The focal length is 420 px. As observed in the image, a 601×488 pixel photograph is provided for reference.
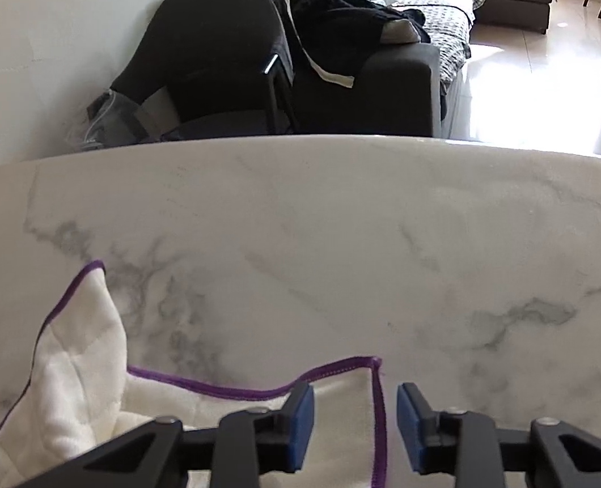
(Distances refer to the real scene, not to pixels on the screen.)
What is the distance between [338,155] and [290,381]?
0.194 meters

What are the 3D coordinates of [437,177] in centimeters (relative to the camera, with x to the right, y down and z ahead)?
(9.7, -5.0, 29.1)

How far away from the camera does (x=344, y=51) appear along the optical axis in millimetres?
1000

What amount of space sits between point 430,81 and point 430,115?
9.5 cm

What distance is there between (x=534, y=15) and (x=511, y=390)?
3084 mm

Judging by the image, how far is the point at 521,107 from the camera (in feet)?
5.608

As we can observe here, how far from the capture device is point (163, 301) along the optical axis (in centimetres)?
26.7

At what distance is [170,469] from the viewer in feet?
0.238

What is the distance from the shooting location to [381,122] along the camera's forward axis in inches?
40.58

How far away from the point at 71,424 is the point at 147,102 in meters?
1.109

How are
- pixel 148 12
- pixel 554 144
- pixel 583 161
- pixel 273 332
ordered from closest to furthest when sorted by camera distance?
pixel 273 332
pixel 583 161
pixel 148 12
pixel 554 144

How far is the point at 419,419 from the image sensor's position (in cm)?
9.4

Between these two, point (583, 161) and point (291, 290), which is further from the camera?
point (583, 161)

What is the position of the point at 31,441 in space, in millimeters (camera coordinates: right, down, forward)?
(-175, 115, 204)

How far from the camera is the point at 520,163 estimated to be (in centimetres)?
28.3

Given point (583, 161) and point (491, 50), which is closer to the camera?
point (583, 161)

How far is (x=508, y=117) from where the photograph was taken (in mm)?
1673

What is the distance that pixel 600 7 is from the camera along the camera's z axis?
2.824 meters

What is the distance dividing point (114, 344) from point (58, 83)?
37.05 inches

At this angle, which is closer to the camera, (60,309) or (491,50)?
(60,309)

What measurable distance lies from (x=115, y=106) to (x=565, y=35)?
298.9cm

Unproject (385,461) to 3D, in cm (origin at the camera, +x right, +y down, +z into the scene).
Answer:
(3.6, 9.5, 16.5)

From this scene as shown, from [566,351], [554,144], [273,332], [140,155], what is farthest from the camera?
[554,144]
